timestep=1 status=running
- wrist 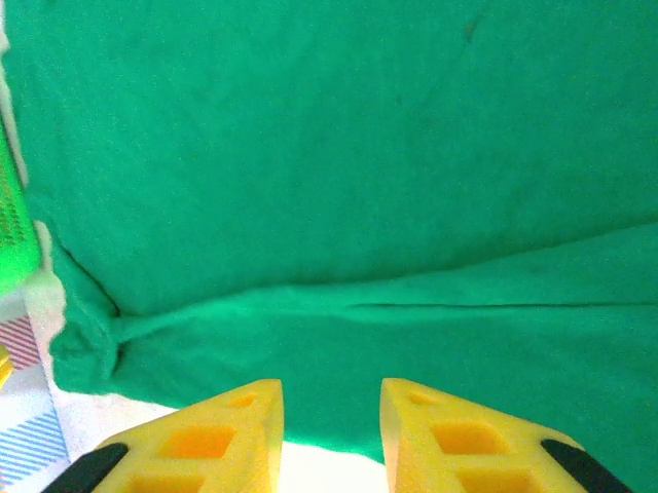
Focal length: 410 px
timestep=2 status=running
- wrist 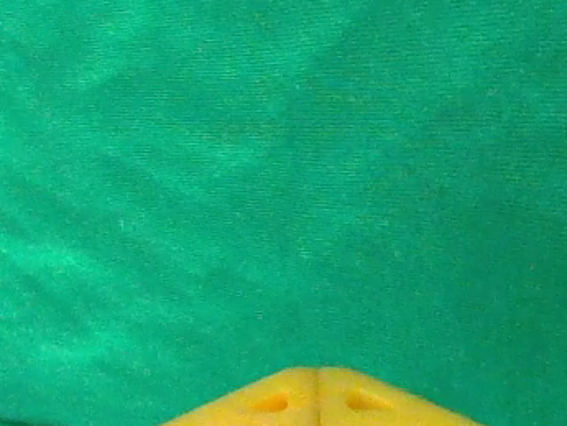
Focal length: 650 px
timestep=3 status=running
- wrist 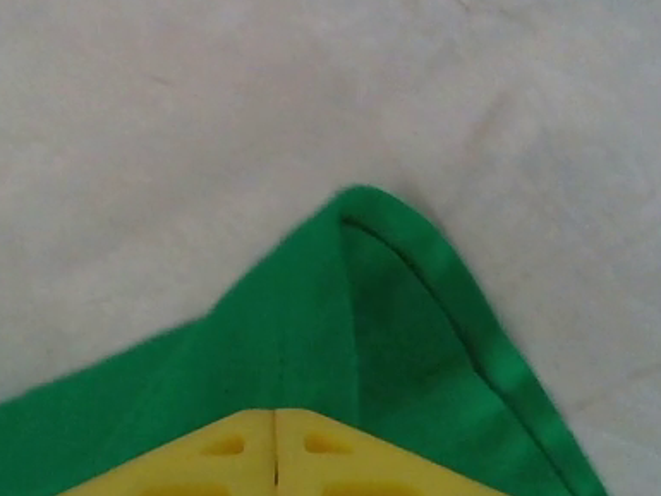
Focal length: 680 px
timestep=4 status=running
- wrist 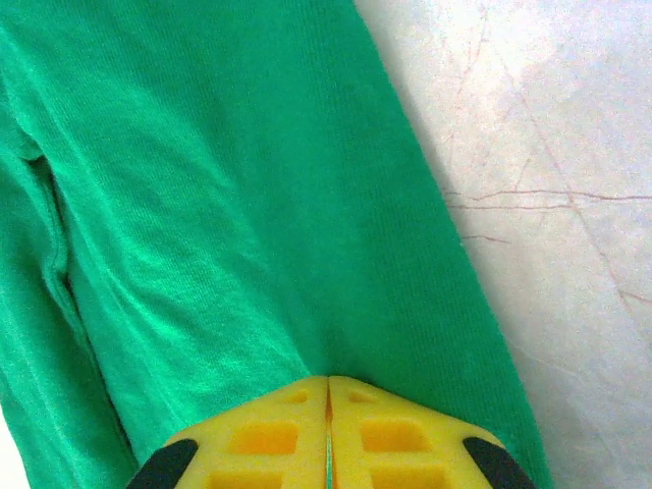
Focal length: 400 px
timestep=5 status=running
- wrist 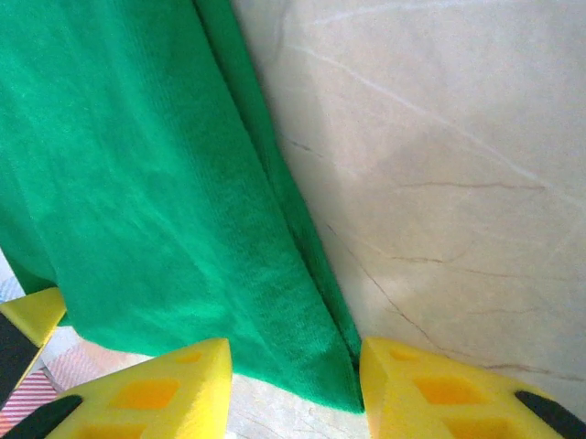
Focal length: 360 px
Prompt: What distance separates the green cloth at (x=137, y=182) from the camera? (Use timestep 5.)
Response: about 11.5 centimetres

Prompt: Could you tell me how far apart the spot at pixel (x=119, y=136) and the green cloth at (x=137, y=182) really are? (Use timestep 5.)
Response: about 1.5 centimetres

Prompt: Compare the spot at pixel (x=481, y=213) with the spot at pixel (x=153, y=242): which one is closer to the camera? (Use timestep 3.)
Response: the spot at pixel (x=481, y=213)

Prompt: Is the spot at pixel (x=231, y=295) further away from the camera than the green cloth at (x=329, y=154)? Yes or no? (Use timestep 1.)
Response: yes

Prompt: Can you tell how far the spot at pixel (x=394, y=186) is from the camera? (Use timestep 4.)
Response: about 7.4 centimetres

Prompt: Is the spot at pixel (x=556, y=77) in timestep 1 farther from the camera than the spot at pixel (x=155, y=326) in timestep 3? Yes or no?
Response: no

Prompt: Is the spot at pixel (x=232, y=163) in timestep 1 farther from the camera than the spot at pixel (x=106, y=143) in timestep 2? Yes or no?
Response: yes

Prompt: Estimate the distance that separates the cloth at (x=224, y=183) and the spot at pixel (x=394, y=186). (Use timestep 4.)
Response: about 4.2 centimetres

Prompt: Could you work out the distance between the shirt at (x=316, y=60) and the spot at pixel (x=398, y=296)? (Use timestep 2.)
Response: about 4.8 centimetres

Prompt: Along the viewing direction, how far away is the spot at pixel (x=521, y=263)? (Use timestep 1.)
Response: about 13.6 centimetres

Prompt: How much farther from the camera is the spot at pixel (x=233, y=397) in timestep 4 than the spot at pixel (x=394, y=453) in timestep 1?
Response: 3.0 centimetres

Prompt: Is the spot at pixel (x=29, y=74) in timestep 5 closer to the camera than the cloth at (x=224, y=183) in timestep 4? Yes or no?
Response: no

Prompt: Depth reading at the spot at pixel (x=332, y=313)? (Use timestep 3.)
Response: about 16.4 centimetres

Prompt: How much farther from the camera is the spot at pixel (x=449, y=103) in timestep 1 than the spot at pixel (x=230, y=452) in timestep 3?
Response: 6.1 centimetres

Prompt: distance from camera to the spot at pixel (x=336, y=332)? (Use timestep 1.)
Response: about 19.8 centimetres

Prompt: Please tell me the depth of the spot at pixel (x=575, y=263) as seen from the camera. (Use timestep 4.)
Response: about 6.7 centimetres

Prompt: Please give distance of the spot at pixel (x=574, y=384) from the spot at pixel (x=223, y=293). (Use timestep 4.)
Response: about 7.7 centimetres

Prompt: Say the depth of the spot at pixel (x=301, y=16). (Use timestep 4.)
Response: about 7.4 centimetres

